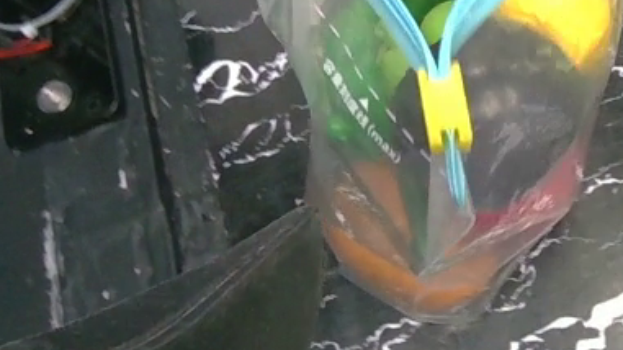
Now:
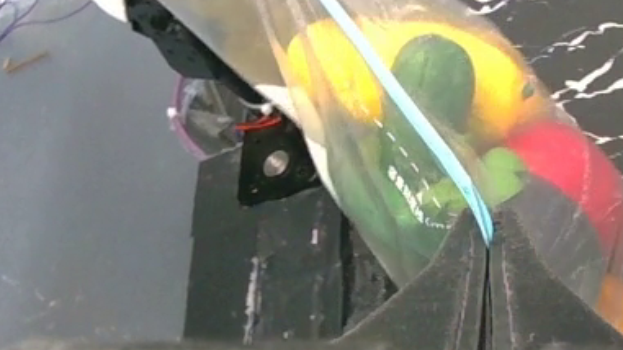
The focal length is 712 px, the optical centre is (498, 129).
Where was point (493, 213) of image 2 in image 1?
moved
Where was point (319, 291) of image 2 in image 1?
[141, 241]
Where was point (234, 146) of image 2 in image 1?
out of view
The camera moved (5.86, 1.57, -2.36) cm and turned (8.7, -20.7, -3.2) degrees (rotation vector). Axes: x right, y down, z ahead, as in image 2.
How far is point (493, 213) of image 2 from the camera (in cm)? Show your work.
In image 1: it moved, so can't triangulate
Estimated depth ≈ 13.6 cm
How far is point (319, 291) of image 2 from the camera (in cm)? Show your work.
In image 1: (141, 241)
Lens distortion: small
With the camera's turn undone = (141, 241) rotated by (-8.7, 20.7, 3.2) degrees = (410, 326)
Parallax in x = 410 − 319 = 91 px
Pixels from centre = 410 − 498 = -88 px
Depth = (focal length × move right − pixels from centre × move ahead) ÷ parallax = (712 × 5.86 − (-88) × (-2.36)) ÷ 91 = (4172.32 − 207.68) ÷ 91 = 3964.64 ÷ 91 = 43.6 cm
